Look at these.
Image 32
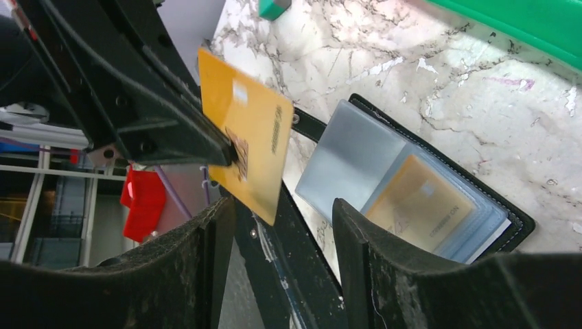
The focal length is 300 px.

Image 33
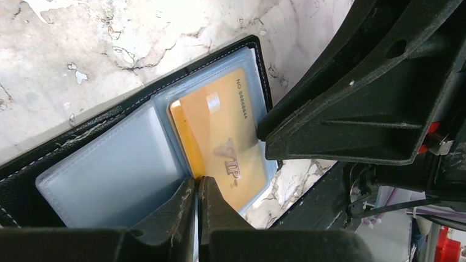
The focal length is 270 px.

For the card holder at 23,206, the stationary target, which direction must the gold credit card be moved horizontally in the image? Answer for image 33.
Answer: Left
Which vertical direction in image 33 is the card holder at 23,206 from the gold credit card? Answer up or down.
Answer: Down
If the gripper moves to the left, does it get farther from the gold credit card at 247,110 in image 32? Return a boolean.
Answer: False
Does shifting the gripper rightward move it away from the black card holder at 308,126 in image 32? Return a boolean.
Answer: False
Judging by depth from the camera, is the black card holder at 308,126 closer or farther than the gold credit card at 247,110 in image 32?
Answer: Farther
